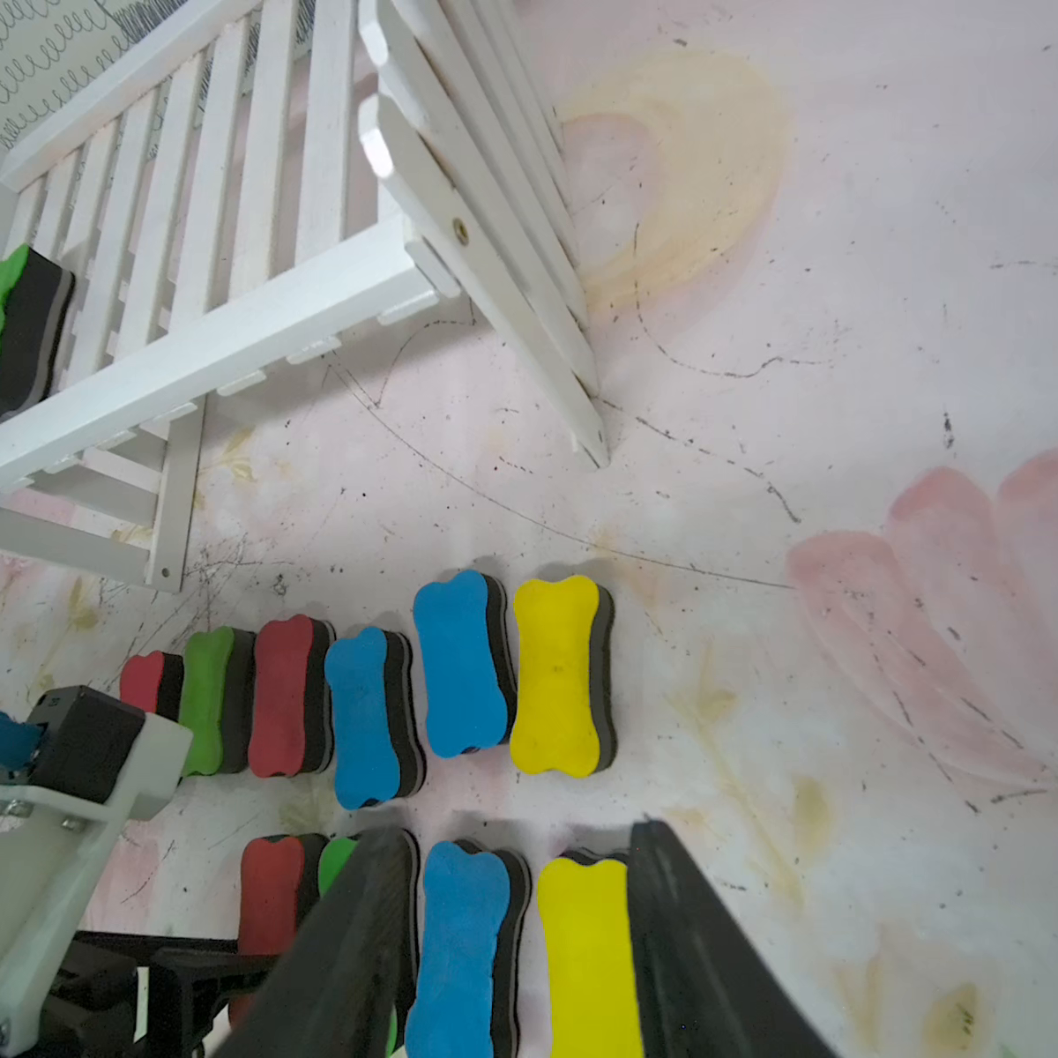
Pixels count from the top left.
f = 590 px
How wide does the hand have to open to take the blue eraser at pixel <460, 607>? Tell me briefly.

I'd put it at 3.9 cm.

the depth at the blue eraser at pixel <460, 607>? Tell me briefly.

About 26.3 cm from the camera.

